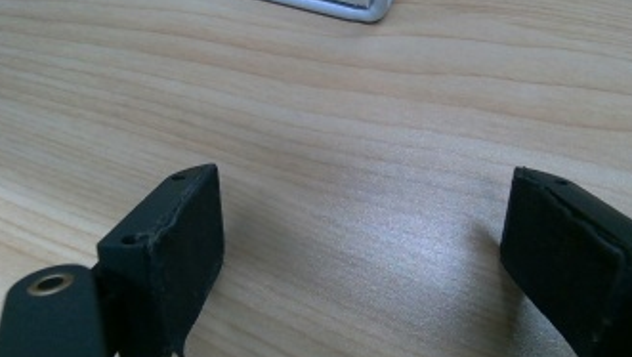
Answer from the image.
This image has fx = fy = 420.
- please estimate depth for pixel (484, 237)
(1) 11 cm (2) 7 cm (3) 4 cm
- 1
- Which has the larger depth value, pixel (526, 207) or pixel (67, 262)?
(1) pixel (526, 207) (2) pixel (67, 262)
- 2
- i need the depth for pixel (474, 69)
(1) 9 cm (2) 7 cm (3) 13 cm (4) 19 cm
- 3
- Estimate the true distance between pixel (526, 207) and pixel (474, 69).
(1) 3 cm (2) 7 cm
- 2
- distance camera pixel (268, 119)
(1) 12 cm (2) 19 cm
- 1
